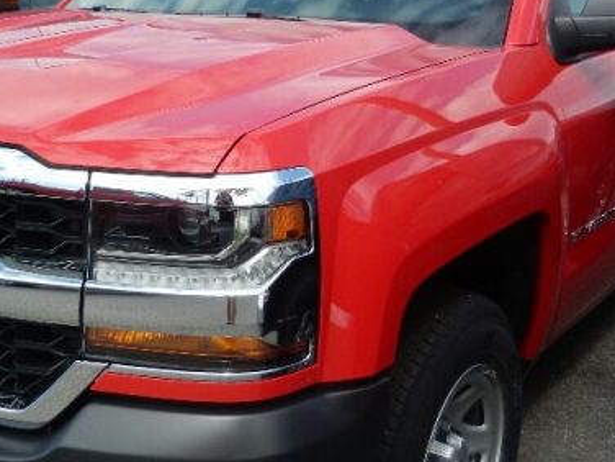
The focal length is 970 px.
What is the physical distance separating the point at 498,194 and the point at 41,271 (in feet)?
3.49

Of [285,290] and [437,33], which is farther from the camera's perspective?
[437,33]

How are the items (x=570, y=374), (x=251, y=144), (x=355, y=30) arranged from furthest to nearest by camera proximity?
(x=570, y=374) > (x=355, y=30) > (x=251, y=144)

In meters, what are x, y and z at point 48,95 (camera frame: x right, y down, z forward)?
(-0.51, -0.27, 1.88)

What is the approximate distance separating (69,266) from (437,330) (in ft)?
2.71

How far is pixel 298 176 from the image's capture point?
5.57ft

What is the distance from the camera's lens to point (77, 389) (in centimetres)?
172

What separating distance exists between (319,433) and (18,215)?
66cm

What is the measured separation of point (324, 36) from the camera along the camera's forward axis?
2.49 meters

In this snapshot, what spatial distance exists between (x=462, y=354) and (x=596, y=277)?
111cm

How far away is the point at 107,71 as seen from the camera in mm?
2069

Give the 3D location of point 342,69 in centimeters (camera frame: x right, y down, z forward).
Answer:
(8, -36, 218)

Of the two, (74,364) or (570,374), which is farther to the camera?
(570,374)

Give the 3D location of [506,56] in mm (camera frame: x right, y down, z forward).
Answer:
(510, -451, 2539)

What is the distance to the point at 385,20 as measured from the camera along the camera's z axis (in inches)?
110

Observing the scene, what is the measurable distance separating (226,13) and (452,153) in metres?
1.15

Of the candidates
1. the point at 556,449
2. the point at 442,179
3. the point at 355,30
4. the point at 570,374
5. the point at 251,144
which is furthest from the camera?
the point at 570,374

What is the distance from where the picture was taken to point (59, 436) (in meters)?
1.72

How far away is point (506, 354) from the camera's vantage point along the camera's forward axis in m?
2.41

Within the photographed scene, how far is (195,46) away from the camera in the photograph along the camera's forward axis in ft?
7.70

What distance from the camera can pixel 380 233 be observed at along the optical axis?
1.84 metres

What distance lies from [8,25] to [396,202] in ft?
5.04

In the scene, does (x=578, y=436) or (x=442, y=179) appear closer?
(x=442, y=179)
